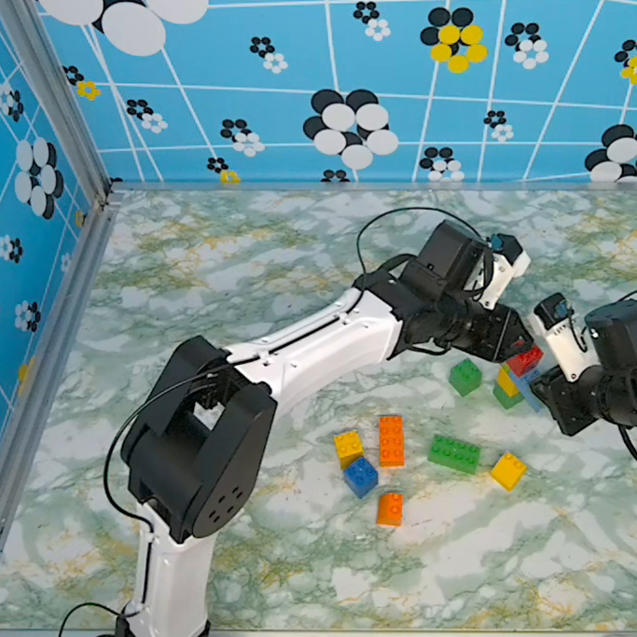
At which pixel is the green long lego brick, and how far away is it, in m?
(445, 451), 0.901 m
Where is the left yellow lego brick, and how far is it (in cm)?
(348, 447), 88.8 cm
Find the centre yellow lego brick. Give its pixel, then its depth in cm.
(507, 472), 88.5 cm
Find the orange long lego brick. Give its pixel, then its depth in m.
(392, 432), 0.923 m
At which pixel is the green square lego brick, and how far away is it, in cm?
(465, 377), 95.4 cm
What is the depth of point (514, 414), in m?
0.951
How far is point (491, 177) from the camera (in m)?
1.264
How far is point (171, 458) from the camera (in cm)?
51.3
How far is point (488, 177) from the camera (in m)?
1.264
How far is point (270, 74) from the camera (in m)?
1.101
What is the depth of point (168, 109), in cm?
114.5
